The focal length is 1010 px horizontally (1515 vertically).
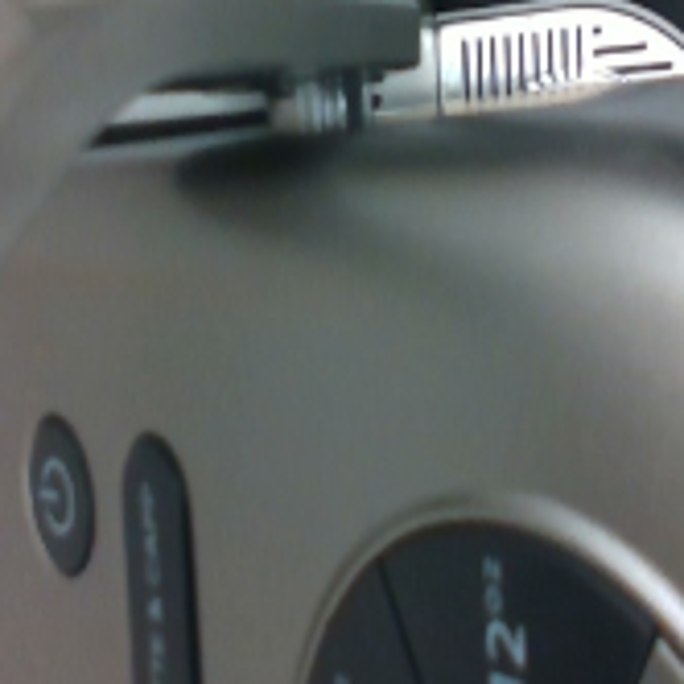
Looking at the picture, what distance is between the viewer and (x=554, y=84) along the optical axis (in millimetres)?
409

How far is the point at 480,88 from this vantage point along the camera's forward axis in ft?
1.358

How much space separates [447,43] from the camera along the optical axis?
1.361 feet

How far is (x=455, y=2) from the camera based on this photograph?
16.82 inches

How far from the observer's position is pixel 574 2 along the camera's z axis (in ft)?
1.330

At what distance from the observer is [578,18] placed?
15.91 inches

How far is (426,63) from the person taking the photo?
16.26 inches
